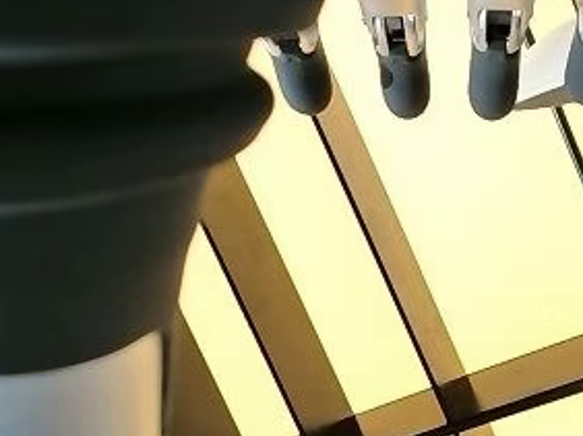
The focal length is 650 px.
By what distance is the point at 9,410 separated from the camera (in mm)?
66

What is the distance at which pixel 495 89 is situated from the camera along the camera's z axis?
16.5 centimetres

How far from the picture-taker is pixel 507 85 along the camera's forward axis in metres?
0.163

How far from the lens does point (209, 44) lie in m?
0.062

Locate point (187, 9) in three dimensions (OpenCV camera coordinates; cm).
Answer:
(-0.8, -1.7, 5.9)

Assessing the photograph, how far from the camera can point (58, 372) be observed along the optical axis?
6.5cm

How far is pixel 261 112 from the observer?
68mm

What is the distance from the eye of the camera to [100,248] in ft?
0.201

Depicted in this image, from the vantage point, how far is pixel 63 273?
6.1 centimetres

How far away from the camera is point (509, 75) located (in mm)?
161

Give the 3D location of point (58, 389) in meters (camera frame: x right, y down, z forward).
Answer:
(-0.022, 0.016, 0.066)

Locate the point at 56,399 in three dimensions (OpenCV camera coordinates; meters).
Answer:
(-0.022, 0.017, 0.066)

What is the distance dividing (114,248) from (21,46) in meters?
0.018
